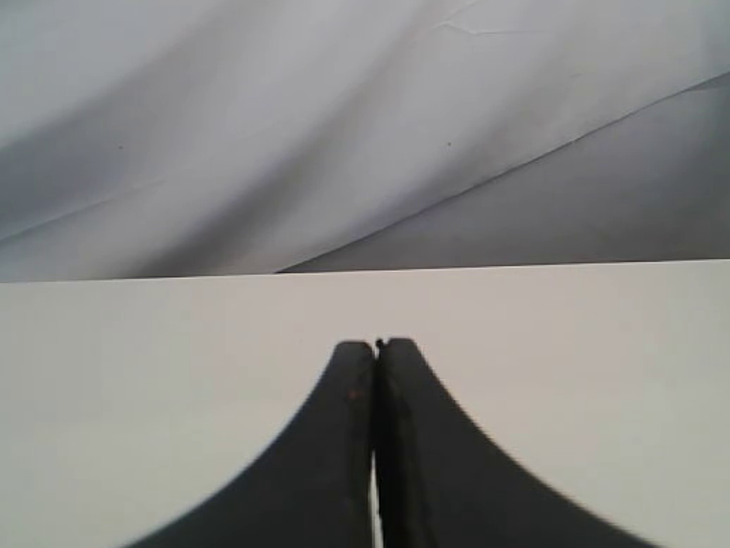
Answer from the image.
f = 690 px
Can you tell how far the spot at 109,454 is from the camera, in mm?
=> Around 463 millimetres
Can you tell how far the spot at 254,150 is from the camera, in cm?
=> Around 89.9 centimetres
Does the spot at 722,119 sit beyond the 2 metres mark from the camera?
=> No
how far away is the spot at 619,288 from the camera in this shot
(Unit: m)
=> Around 0.668 metres
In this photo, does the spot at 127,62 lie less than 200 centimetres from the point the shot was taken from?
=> Yes
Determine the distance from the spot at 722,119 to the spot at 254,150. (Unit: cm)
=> Around 63.1 centimetres
